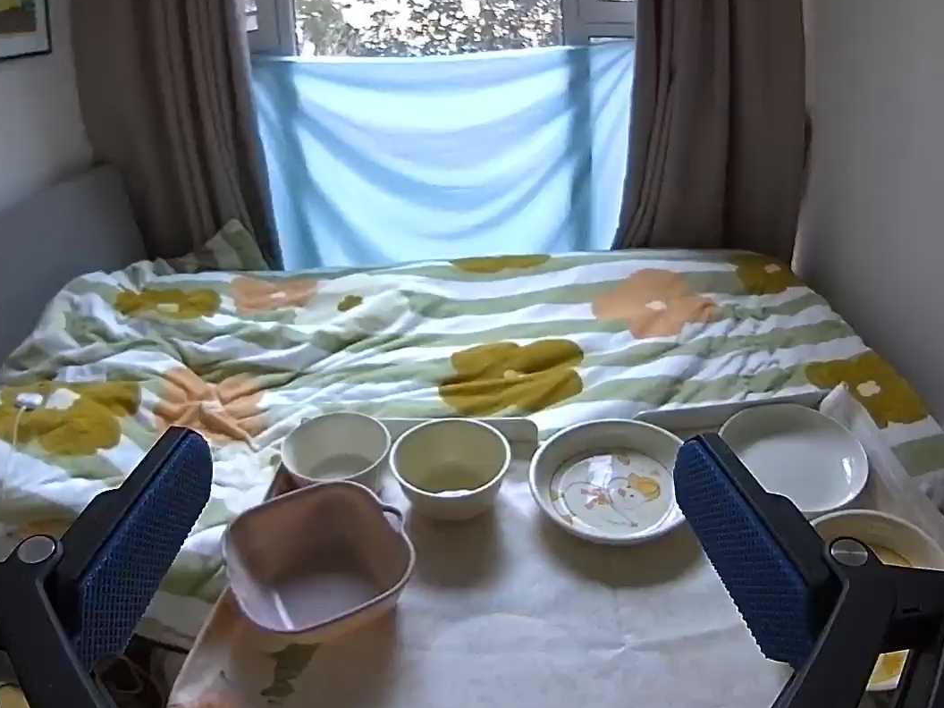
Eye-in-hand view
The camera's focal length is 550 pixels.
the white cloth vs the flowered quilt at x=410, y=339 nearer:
The white cloth
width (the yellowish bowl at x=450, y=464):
0.119 m
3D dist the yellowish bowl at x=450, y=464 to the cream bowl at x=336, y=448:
0.141 m
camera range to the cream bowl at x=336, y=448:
0.611 m
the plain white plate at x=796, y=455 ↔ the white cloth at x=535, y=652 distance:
0.397 m
